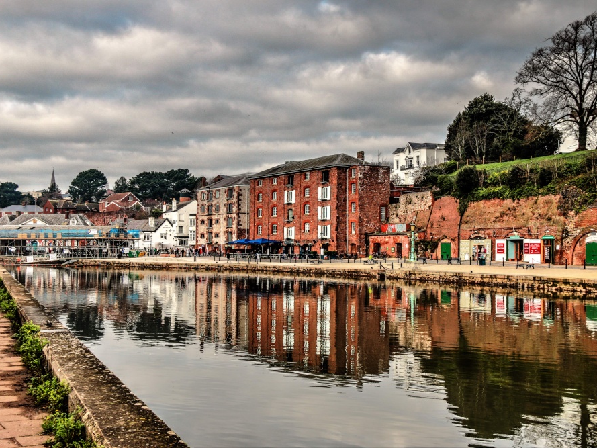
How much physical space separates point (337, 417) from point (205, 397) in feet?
9.22

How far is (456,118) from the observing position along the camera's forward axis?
75.8 meters

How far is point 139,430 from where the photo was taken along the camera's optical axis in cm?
621

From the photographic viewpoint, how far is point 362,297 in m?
28.9

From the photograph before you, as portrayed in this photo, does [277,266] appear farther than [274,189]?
No

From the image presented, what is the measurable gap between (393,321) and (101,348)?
10438mm

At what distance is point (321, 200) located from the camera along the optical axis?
59.8 metres

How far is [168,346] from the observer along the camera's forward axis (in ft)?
53.7

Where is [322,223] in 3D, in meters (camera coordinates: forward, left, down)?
(59.56, -2.60, -0.07)

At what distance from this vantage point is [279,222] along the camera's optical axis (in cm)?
6598

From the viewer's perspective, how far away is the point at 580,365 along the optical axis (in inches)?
536

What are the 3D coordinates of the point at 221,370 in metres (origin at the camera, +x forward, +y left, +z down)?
(13.26, 1.83, 3.48)

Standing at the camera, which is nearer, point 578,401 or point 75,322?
point 578,401

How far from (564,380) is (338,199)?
4615cm

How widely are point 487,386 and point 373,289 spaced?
69.8ft

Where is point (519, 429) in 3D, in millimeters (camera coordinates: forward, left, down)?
(9332, -3726, 3465)

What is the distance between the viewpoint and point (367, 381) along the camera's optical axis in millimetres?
12386

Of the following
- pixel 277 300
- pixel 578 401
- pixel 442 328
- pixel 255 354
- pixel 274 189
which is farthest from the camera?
pixel 274 189

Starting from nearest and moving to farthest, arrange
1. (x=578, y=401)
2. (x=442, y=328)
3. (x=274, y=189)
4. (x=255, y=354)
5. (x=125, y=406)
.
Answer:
(x=125, y=406), (x=578, y=401), (x=255, y=354), (x=442, y=328), (x=274, y=189)

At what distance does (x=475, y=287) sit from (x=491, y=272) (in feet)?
7.67

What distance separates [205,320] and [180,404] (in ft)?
36.5

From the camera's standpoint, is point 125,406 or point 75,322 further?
point 75,322

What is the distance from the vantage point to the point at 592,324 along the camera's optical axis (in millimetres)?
19963
